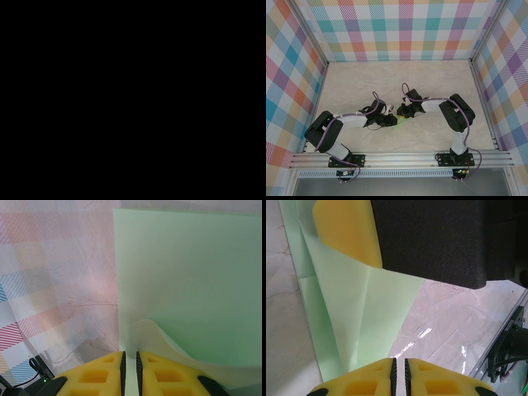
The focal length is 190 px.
- depth reading for the surface at (364, 376): 0.071 m
- the rail at pixel (503, 325) camera range: 0.368 m
- point-to-point distance the rail at pixel (503, 325)–the paper at pixel (343, 304): 0.356 m
- closer to viewer the surface at (494, 331) vs the surface at (273, 378): the surface at (273, 378)
- the surface at (334, 234)-the paper at pixel (343, 304) closer to camera: the surface at (334, 234)
- estimated depth of the surface at (275, 253): 0.079 m
